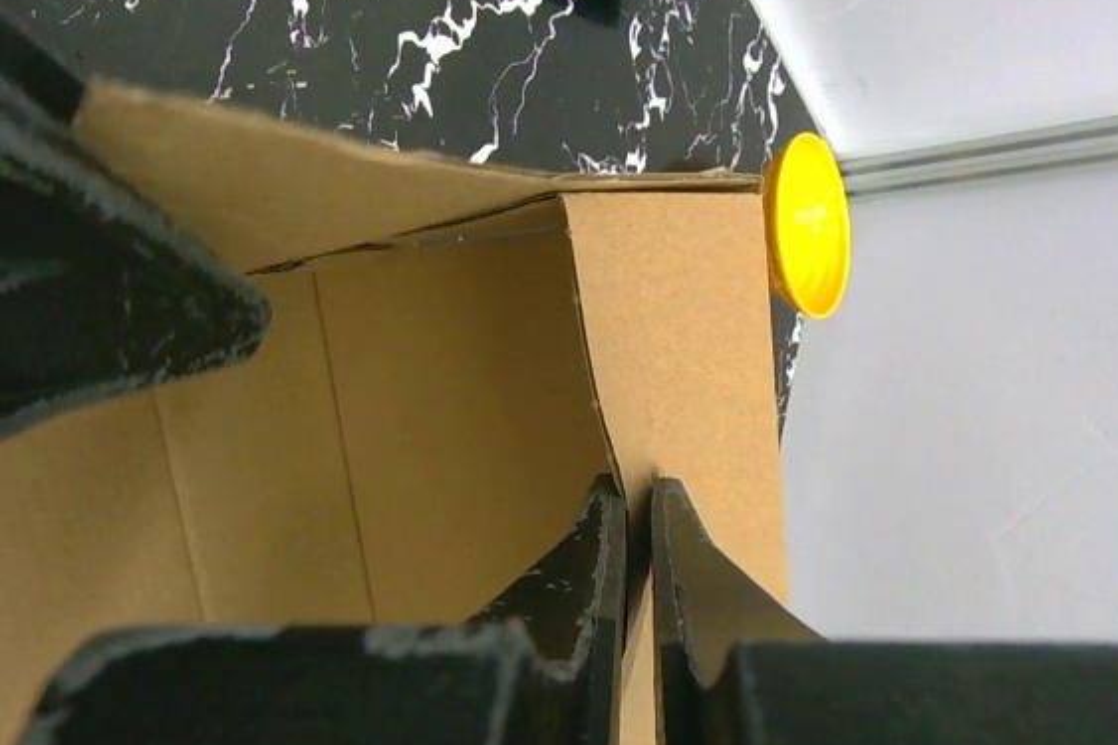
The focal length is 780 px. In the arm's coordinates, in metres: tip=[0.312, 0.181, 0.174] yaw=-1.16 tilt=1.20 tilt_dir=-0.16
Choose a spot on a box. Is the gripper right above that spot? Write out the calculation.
Box: at (263, 463)
Where the gripper would land: (206, 464)
Gap right in the image ≈ 0.018 m
Gap up in the image ≈ 0.000 m
Image right, in the arm's axes = (cos(yaw), sin(yaw)) = (cos(-1.16), sin(-1.16)) = (0.399, -0.917)
Image up, in the arm's axes = (-sin(yaw), cos(yaw)) = (0.917, 0.399)
Move = gap right * image right + gap up * image up = 0.018 * (0.399, -0.917) + 0.000 * (0.917, 0.399) = (0.007, -0.017) m
Goal = tip + move = (0.312, 0.181) + (0.007, -0.017) = (0.319, 0.164) m
Length of the move = sqrt(0.007^2 + (-0.017)^2) = 0.018 m
Lined up (within 0.02 m)? 0.018 < 0.02, so yes
